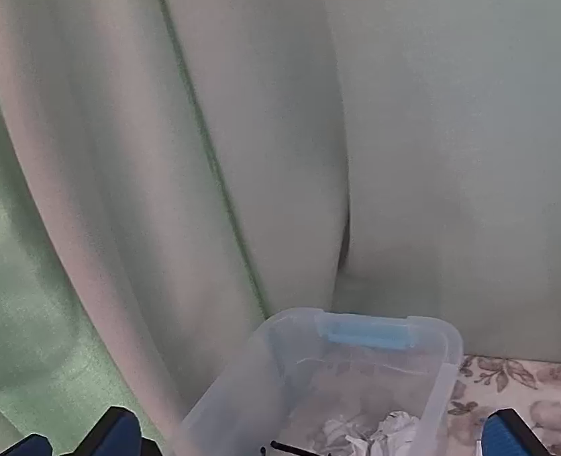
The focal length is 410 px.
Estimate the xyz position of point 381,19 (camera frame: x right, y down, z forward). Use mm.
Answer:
(72, -161, 278)

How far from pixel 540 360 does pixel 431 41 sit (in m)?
0.382

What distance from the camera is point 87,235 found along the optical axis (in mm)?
315

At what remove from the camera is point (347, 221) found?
439mm

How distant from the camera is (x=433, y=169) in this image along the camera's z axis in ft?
1.088

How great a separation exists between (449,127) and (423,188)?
0.212 feet

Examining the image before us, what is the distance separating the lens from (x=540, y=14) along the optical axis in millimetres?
225

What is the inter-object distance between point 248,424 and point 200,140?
0.939 feet

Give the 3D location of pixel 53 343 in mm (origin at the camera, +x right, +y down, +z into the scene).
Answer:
(-231, 107, 357)

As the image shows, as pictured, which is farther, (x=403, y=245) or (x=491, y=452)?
(x=403, y=245)

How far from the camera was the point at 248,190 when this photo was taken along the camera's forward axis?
16.53 inches

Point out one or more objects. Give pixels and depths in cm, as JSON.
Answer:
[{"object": "bin", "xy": [220, 440], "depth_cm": 35.2}, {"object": "pale green curtain", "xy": [368, 84], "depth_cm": 31.4}]

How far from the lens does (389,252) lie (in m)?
0.420

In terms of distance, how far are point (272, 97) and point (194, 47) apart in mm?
89

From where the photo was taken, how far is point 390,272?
17.27 inches

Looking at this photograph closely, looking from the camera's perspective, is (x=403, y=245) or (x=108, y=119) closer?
(x=108, y=119)

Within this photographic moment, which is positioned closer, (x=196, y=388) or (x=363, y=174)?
(x=363, y=174)

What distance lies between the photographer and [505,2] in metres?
0.233
